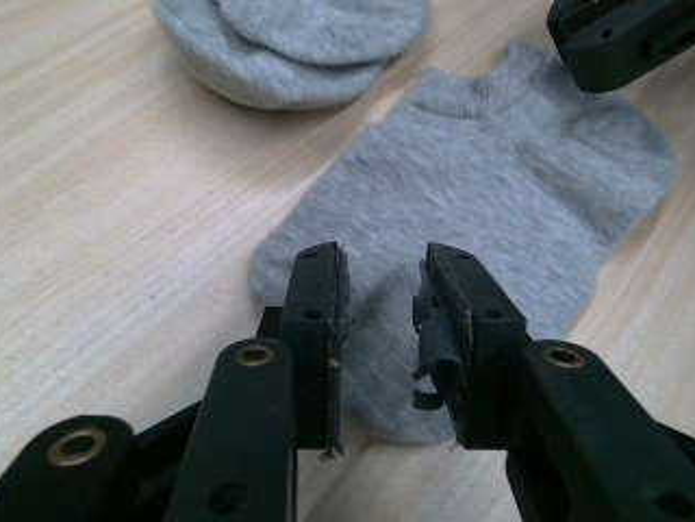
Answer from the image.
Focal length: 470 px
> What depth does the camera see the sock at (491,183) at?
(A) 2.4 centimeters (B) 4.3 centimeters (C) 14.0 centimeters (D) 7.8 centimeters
(C) 14.0 centimeters
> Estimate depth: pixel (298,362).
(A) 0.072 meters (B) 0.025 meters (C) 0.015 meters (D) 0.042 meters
(A) 0.072 meters
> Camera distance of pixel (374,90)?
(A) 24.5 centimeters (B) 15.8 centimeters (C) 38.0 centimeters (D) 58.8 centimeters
(B) 15.8 centimeters
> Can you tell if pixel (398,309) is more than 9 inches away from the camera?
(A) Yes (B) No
(B) No
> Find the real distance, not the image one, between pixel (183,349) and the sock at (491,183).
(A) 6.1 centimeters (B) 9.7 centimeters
(B) 9.7 centimeters
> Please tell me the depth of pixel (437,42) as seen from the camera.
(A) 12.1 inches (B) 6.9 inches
(B) 6.9 inches
